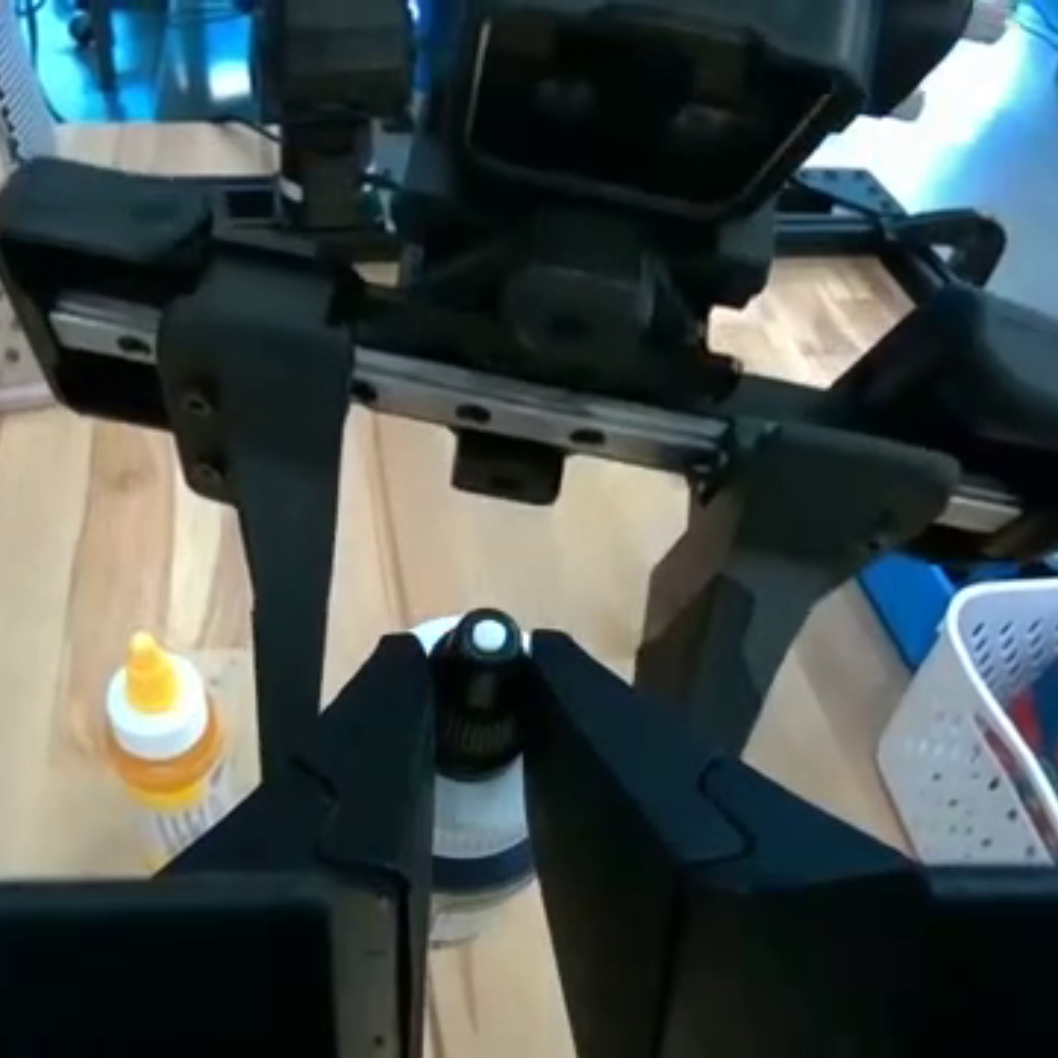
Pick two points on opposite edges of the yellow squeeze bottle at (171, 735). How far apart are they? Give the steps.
Real span ≈ 3.1 cm
Endpoints: (116, 763), (216, 713)
Apparent span = sqrt((216 - 116)^2 + (763 - 713)^2) = 112 px
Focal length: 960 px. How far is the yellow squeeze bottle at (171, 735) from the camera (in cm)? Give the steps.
Distance = focal length * real span / apparent span = 960 * 3.1 / 112 = 26.6 cm
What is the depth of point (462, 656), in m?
0.100
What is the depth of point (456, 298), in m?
0.155
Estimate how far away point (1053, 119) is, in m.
2.742
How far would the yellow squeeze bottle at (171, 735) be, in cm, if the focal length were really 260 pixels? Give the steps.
Distance = focal length * real span / apparent span = 260 * 3.1 / 112 = 7.2 cm
